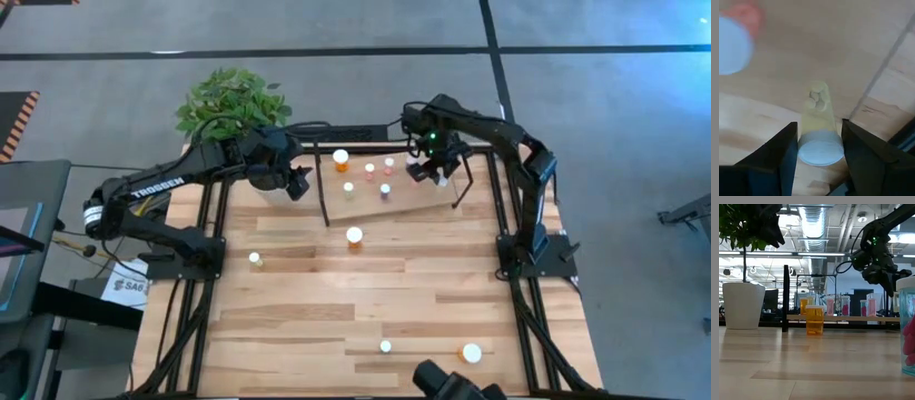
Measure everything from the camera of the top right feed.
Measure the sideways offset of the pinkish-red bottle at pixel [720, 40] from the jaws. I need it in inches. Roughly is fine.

2 to the left

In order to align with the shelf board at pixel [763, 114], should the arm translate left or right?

left

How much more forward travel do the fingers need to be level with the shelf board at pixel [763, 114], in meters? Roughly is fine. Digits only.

0.13

